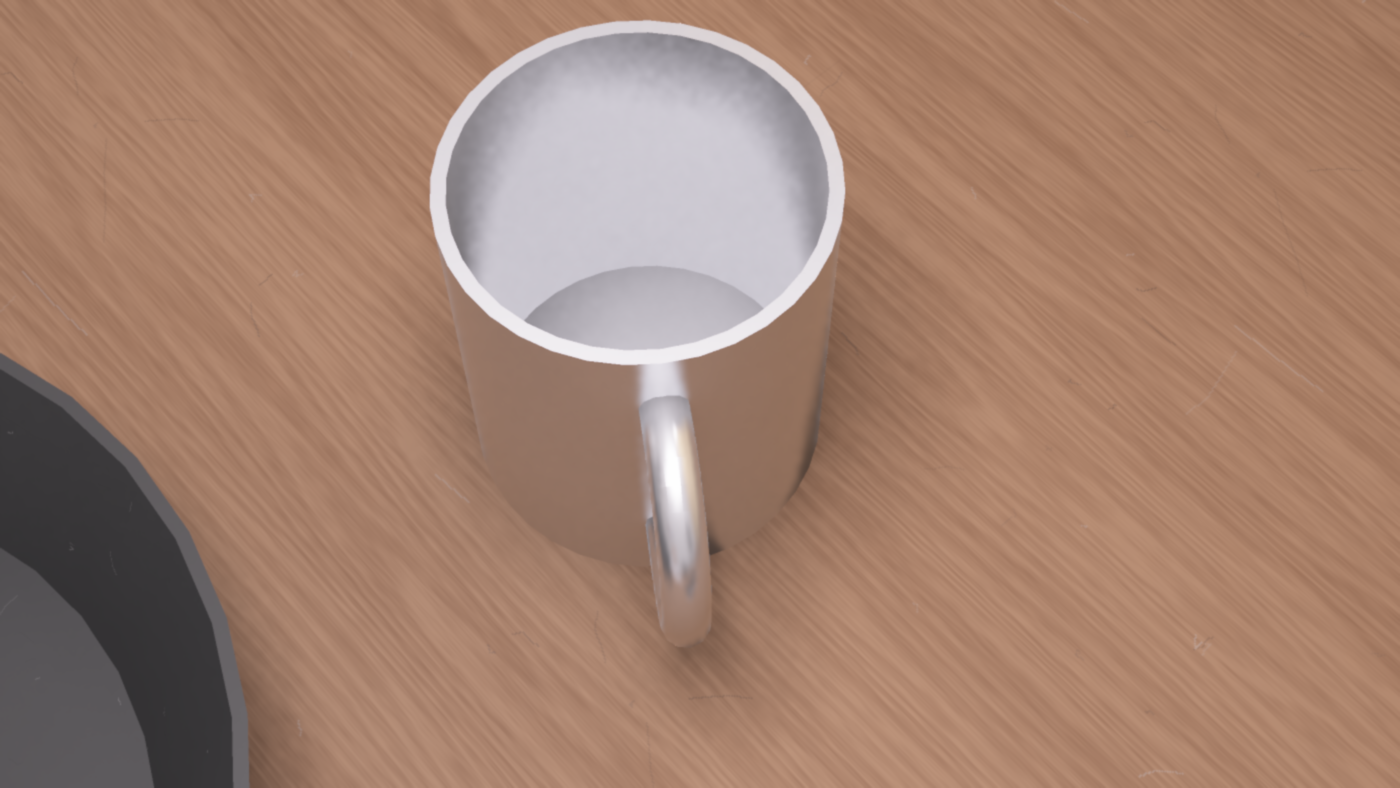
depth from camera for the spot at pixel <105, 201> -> 493 mm
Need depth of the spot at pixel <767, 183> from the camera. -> 429 mm
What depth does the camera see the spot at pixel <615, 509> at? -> 421 mm
